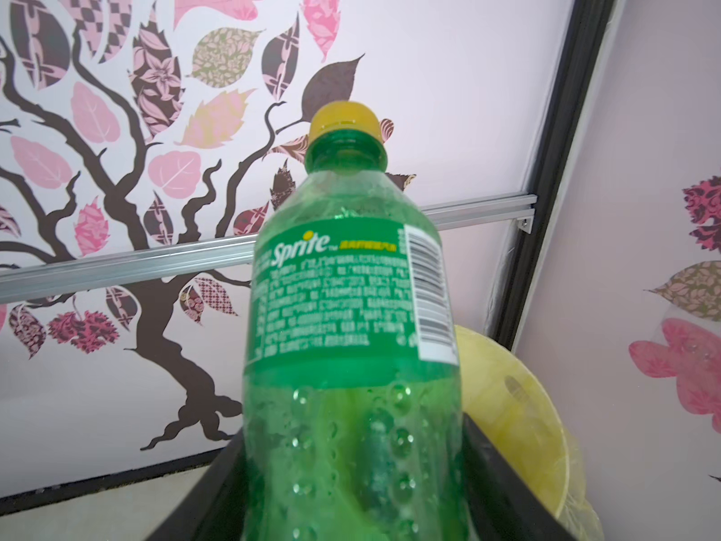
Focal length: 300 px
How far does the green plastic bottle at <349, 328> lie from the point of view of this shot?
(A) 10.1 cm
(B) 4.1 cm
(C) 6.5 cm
C
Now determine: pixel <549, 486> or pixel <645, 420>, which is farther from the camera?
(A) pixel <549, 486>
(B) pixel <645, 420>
B
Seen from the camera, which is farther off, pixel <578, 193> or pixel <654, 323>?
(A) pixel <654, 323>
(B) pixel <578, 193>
B
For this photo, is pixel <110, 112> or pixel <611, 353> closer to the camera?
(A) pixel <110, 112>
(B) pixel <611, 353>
A
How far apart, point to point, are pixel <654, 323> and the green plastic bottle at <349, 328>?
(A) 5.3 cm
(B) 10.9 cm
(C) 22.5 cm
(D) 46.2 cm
D
